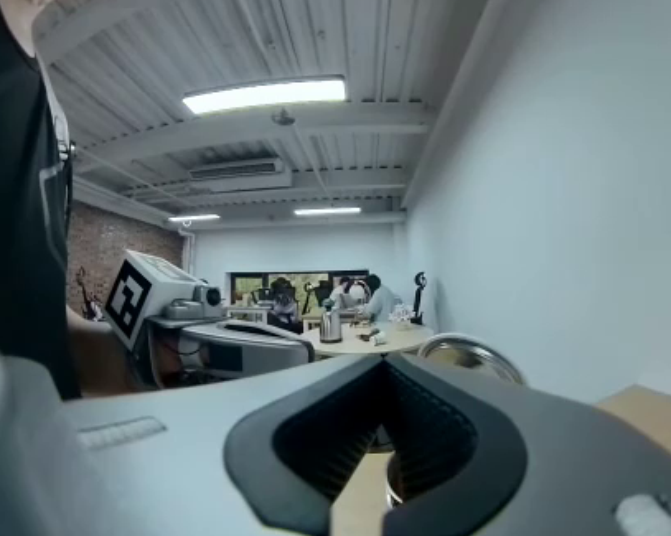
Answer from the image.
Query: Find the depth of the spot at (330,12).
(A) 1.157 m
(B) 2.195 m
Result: (A)
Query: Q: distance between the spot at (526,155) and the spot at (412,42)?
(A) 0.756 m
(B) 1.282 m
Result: (B)
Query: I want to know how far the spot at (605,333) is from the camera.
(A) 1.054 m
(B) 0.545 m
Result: (B)
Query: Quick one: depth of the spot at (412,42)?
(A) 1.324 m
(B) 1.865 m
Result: (A)
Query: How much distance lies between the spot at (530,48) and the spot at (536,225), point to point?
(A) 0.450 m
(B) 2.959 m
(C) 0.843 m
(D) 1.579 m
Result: (C)
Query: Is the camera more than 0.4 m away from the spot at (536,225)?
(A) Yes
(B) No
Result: (A)
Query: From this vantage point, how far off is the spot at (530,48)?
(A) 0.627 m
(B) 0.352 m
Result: (A)
